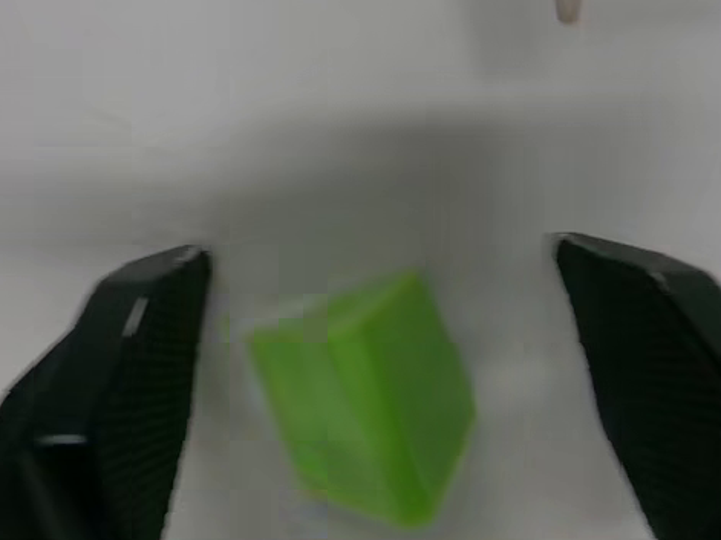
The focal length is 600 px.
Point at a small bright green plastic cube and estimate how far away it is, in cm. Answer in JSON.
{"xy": [363, 377], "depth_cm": 8.2}
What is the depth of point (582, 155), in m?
0.10
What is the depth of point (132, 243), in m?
0.10
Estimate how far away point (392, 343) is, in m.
0.09
